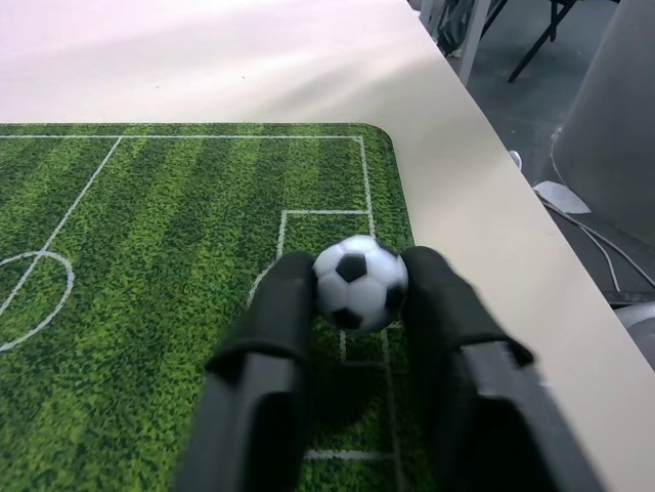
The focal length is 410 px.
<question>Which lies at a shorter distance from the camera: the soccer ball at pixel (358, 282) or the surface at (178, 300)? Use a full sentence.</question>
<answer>Comparing the soccer ball at pixel (358, 282) and the surface at (178, 300), the smaller distance from the camera belongs to the soccer ball at pixel (358, 282).</answer>
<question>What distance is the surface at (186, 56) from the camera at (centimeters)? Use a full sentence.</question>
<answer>Relative to the camera, the surface at (186, 56) sits at a depth of 27.0 centimeters.</answer>
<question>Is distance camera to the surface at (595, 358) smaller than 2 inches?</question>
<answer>nope</answer>
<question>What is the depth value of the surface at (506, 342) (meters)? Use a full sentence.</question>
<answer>Relative to the camera, the surface at (506, 342) sits at a depth of 0.066 meters.</answer>
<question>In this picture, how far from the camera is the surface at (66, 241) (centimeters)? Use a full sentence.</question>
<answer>The surface at (66, 241) lies at roughly 13.7 centimeters from the camera.</answer>
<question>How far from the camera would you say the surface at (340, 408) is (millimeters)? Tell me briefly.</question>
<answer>The surface at (340, 408) is at a depth of 95 millimeters.</answer>
